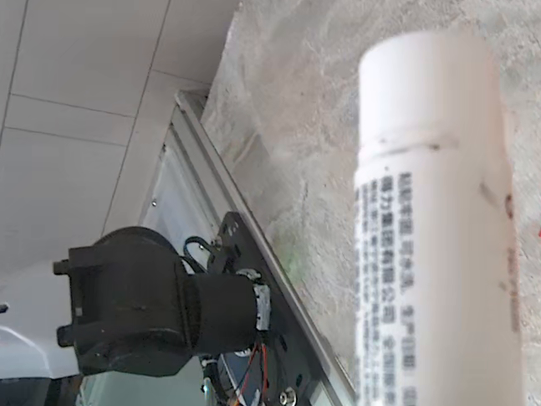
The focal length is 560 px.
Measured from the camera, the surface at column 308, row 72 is 49.3 cm away.
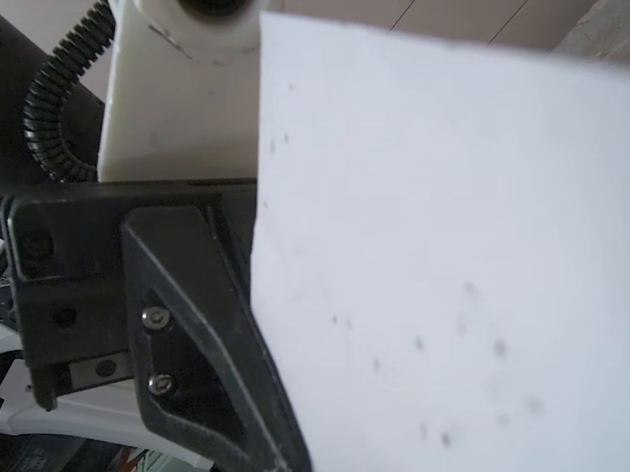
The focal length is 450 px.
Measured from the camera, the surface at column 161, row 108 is 13.3 cm away.
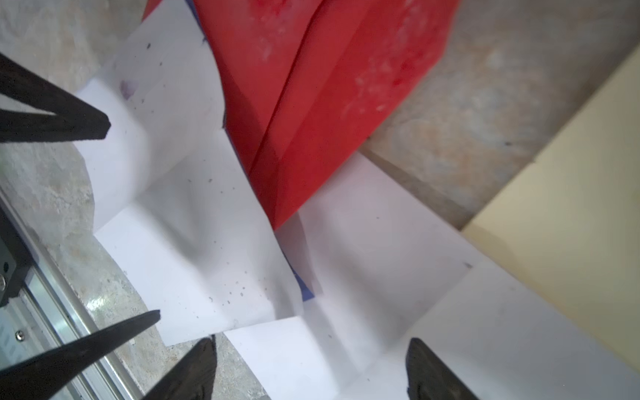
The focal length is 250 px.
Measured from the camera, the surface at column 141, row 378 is 17.3 cm away.
